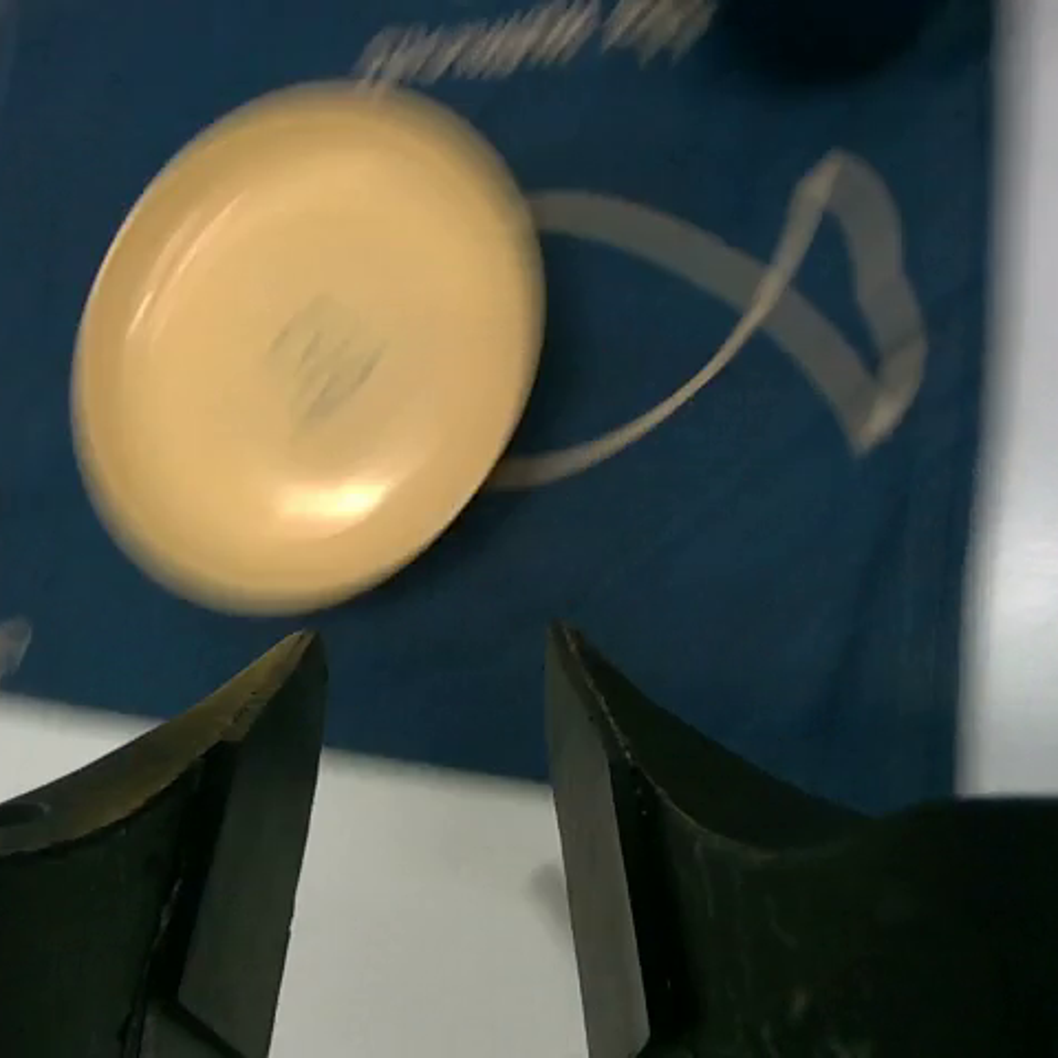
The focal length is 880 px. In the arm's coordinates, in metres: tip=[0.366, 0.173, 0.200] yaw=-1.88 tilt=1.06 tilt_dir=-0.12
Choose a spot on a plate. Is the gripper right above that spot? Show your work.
Plate: at (311, 340)
Where the gripper would land: (611, 660)
Gap right in the image ≈ -0.115 m
Gap up in the image ≈ 0.131 m
Image right, in the arm's axes = (cos(yaw), sin(yaw)) = (cos(-1.88), sin(-1.88)) = (-0.304, -0.953)
Image up, in the arm's axes = (-sin(yaw), cos(yaw)) = (0.953, -0.304)
Move = gap right * image right + gap up * image up = -0.115 * (-0.304, -0.953) + 0.131 * (0.953, -0.304) = (0.160, 0.070) m
New position = tip + move = (0.366, 0.173) + (0.160, 0.070) = (0.526, 0.243) m
Length of the move = sqrt(0.160^2 + 0.070^2) = 0.175 m
Lined up (within 0.02 m)? 0.175 >= 0.02, so no
